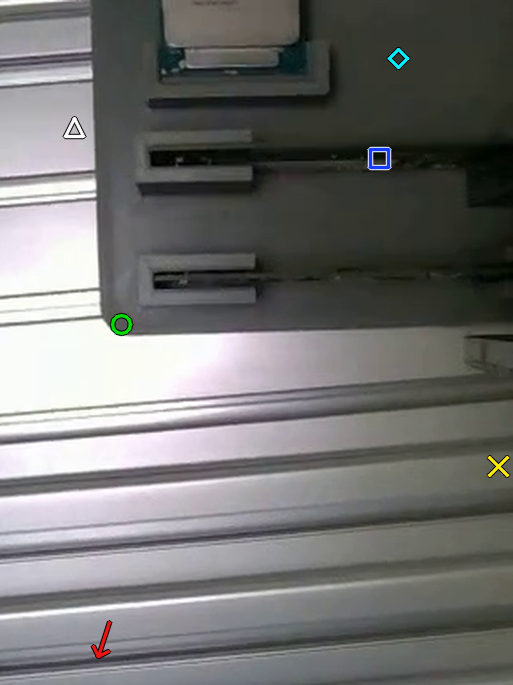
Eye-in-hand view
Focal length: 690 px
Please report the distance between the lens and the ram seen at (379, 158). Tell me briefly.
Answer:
The depth is 216 millimetres.
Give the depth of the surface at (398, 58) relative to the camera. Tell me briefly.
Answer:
The depth is 224 millimetres.
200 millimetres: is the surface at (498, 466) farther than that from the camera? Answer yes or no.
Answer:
yes
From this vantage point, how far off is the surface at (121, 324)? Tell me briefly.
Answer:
Somewhere near 225 millimetres.
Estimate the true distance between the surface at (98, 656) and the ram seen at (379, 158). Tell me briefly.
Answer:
Roughly 193 millimetres in a straight line.
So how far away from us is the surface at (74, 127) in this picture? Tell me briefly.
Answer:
The surface at (74, 127) sits about 226 millimetres away.
